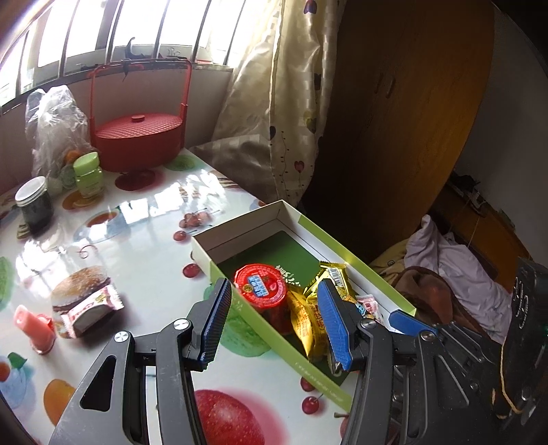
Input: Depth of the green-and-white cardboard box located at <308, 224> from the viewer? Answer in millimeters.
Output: Maybe 287 millimeters.
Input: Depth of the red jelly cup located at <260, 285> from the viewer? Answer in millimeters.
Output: Maybe 181 millimeters.
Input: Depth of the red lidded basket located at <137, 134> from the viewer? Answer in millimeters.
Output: Maybe 309 millimeters.
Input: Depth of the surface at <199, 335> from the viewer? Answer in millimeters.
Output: Maybe 71 millimeters.
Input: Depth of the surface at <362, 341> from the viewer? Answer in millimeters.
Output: Maybe 70 millimeters.
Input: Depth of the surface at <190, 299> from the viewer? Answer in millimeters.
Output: Maybe 197 millimeters.
